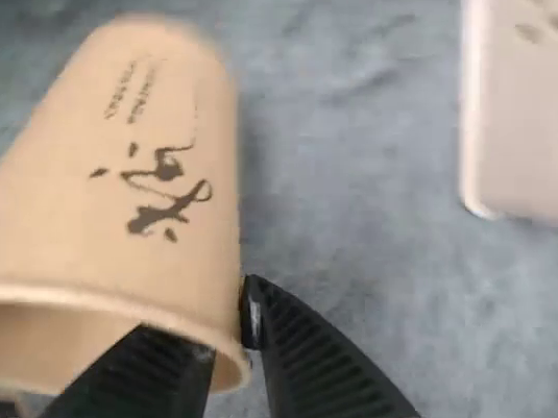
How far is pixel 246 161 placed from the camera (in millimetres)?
197

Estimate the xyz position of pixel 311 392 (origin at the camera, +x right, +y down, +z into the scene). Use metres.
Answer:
(0.006, 0.035, 0.089)

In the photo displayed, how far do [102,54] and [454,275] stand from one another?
0.195m

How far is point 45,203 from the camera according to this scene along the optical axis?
0.299 ft

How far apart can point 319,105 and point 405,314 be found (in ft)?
0.373

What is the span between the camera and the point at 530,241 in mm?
256

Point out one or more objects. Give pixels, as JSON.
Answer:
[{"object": "brown paper cup", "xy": [108, 222]}]

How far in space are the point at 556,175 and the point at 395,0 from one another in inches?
3.90

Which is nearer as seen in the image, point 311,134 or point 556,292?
point 311,134

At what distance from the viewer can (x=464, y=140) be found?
229mm

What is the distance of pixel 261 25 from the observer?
0.192 metres

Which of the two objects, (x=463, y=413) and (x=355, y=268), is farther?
(x=463, y=413)

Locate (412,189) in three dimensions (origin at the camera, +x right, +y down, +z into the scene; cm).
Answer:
(6.4, -1.0, 22.7)

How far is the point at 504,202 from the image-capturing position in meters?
0.221

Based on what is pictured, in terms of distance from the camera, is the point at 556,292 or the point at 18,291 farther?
the point at 556,292

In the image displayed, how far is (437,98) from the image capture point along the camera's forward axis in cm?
22.2

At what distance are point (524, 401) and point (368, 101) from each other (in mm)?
197

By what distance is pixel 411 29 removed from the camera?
211 mm
